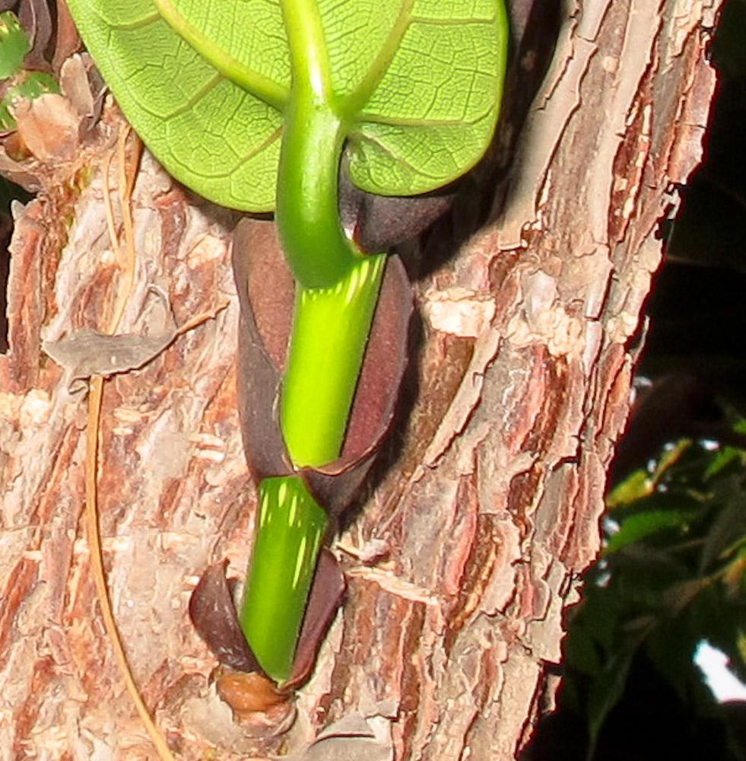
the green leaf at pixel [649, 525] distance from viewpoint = 728 mm
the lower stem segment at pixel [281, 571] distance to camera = 339 mm
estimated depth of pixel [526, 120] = 368 mm
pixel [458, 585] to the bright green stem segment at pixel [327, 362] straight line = 71 mm
